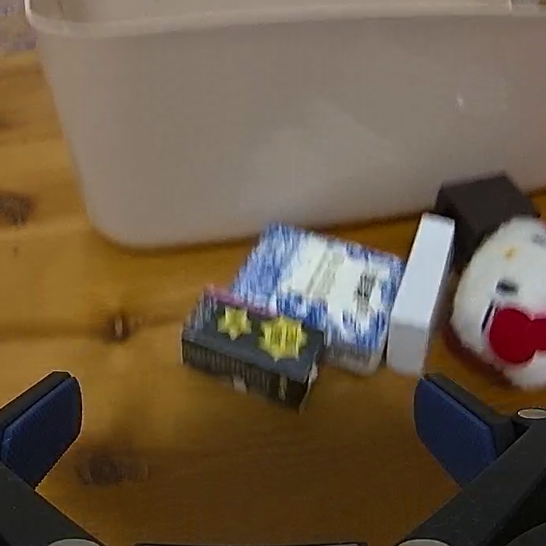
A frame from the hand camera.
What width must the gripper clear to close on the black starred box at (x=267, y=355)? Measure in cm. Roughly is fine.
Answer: 3
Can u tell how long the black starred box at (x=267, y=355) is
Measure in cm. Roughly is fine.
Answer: 5
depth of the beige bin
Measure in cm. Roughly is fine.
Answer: 20
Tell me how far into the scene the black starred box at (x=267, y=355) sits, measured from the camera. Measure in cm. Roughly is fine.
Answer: 21
